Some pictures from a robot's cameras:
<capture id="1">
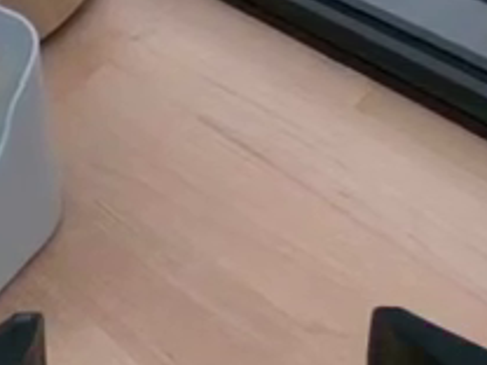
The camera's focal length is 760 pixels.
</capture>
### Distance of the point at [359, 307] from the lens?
26.6 cm

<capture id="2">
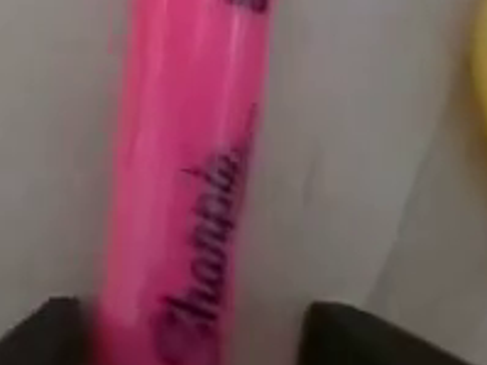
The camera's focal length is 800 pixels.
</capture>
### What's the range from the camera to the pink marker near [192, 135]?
8.5 cm

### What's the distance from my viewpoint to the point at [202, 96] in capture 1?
33.2 cm

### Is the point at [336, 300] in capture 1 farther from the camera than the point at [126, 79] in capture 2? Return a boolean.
true

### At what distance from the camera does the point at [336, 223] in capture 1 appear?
28.8 cm

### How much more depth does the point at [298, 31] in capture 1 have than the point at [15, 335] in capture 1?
26.1 cm

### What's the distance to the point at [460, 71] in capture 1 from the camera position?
31.7 cm

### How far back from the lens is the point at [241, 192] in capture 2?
8.8 cm

